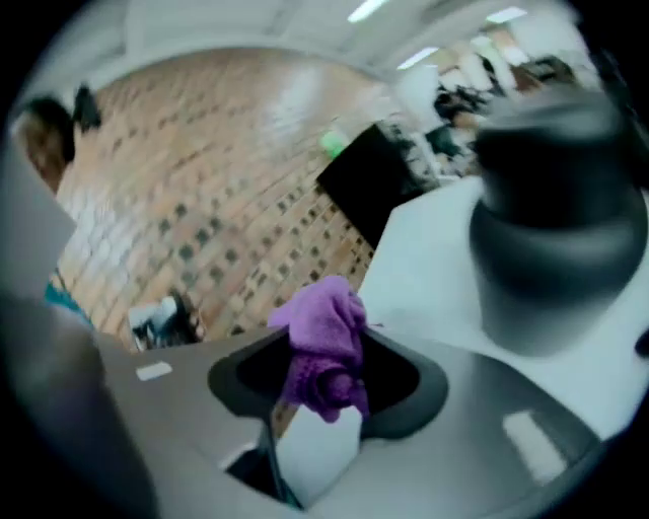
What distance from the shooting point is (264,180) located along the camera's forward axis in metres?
0.58

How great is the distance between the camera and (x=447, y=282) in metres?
0.22

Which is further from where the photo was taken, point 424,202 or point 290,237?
point 290,237

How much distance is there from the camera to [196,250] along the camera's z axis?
16.23 inches

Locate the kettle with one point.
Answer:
(548, 234)

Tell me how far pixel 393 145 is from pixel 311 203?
426 mm

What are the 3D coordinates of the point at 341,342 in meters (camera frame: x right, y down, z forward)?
(0.009, 0.057, 0.091)

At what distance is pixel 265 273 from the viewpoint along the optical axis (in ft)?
1.76

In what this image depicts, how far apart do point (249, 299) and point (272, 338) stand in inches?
19.03

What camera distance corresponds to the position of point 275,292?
0.54 metres

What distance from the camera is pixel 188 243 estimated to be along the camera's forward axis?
0.40 meters

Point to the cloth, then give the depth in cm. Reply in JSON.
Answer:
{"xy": [325, 346], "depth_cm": 8.8}

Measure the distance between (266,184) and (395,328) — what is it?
2.177 feet

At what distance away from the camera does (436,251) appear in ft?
0.93

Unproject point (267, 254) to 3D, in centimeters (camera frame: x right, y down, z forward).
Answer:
(-22.3, 0.4, 55.2)

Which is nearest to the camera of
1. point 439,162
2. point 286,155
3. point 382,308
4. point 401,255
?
point 382,308

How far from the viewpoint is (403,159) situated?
45.0 centimetres

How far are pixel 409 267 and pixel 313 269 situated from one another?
0.42 meters

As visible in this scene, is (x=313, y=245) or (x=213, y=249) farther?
(x=313, y=245)
